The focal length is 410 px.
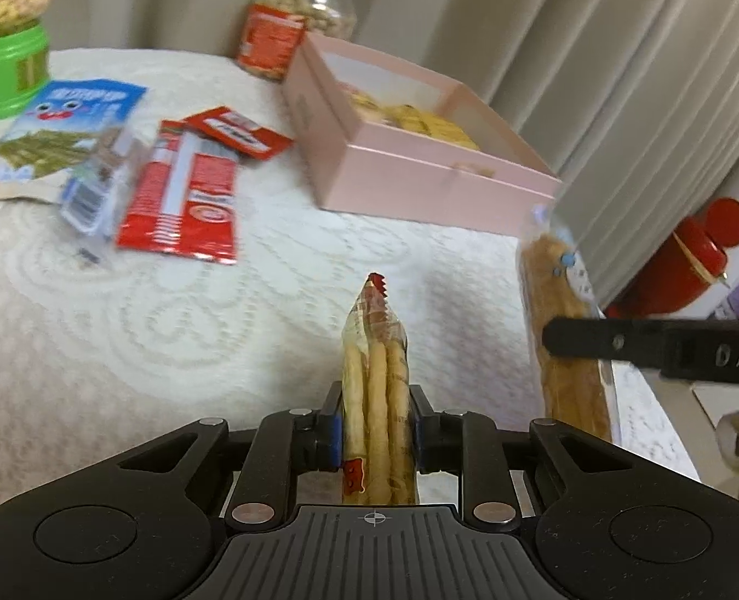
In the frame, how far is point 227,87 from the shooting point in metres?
0.335

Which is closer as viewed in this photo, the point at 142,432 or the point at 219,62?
the point at 142,432

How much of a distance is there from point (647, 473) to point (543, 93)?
2.058ft

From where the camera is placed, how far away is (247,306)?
0.191 metres

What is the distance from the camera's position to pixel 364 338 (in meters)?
0.133

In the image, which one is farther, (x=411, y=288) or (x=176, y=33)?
(x=176, y=33)

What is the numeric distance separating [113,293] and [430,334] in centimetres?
16.8

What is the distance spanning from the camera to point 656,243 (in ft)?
3.515

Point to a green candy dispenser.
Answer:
[5,60]

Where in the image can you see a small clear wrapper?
(93, 196)

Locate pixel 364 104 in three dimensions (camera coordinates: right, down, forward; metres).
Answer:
(-0.006, -0.174, 0.332)

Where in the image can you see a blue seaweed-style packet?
(60, 142)

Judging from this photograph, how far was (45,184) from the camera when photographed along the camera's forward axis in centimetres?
16.5

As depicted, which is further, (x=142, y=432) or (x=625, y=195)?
(x=625, y=195)

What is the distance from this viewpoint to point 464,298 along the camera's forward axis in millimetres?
262

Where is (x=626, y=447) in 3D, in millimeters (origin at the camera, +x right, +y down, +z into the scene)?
(177, 103, 226)

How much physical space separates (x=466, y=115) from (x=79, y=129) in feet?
1.266

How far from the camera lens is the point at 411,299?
9.49 inches

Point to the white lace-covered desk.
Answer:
(152,317)

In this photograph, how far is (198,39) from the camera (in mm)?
371

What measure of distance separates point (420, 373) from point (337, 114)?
0.572 feet
